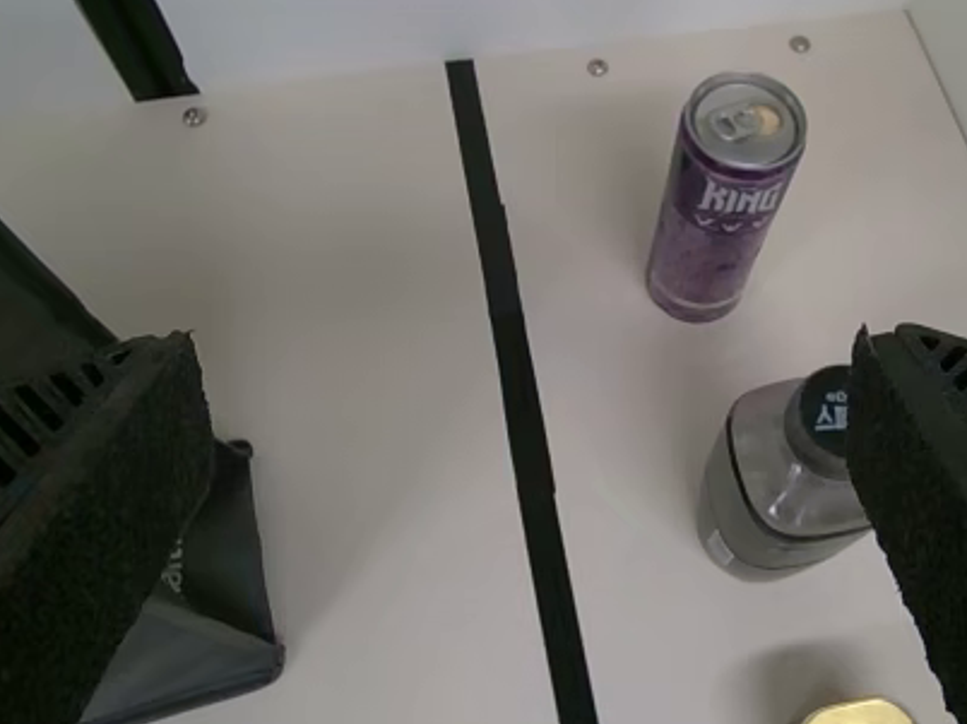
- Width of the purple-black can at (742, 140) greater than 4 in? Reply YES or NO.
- NO
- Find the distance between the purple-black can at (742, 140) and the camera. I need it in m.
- 0.413 m
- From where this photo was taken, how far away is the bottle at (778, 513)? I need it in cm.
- 36.6 cm
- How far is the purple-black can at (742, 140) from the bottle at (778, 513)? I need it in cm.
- 15.9 cm
